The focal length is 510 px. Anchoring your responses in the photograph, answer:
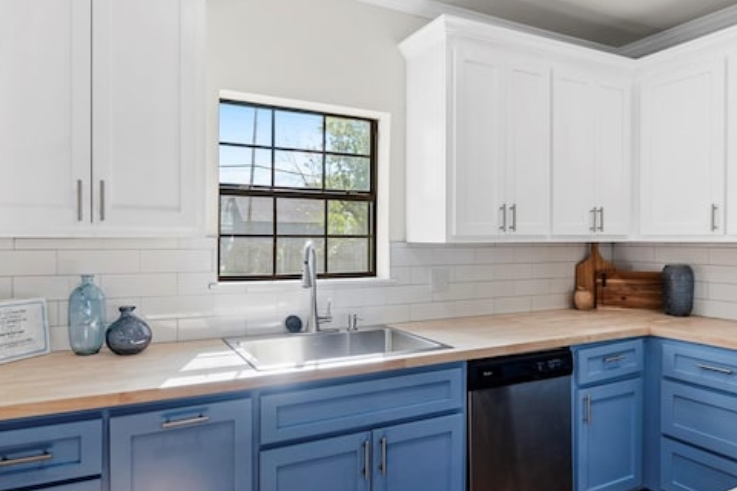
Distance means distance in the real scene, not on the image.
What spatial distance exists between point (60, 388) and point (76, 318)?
492mm

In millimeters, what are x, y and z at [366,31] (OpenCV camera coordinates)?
(-17, -1117, 2639)

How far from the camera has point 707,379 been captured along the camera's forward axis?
8.10ft

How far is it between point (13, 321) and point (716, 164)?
129 inches

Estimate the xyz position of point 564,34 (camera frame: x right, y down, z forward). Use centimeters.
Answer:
(124, -135, 332)

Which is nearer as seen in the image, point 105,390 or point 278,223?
point 105,390

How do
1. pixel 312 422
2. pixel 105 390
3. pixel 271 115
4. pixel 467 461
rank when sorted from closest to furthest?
1. pixel 105 390
2. pixel 312 422
3. pixel 467 461
4. pixel 271 115

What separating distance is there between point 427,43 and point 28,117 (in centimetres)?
181

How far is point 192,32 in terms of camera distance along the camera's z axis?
6.08ft

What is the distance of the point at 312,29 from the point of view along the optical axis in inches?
97.8

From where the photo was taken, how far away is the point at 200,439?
1585 mm

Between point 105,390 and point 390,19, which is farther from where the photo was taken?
point 390,19

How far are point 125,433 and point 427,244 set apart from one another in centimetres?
181

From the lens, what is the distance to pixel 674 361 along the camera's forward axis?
258cm

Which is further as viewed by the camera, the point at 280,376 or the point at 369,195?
the point at 369,195

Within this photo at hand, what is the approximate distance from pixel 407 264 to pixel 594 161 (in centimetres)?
122

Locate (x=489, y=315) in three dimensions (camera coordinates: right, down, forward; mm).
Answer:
(701, 411, 3039)

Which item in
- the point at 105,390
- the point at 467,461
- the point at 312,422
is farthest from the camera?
the point at 467,461

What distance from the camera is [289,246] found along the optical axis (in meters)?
2.56

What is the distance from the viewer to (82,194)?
1682 millimetres

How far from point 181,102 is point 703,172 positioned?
2.62 metres

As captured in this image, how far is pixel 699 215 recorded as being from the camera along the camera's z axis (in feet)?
9.14

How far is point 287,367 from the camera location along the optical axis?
1.77 meters
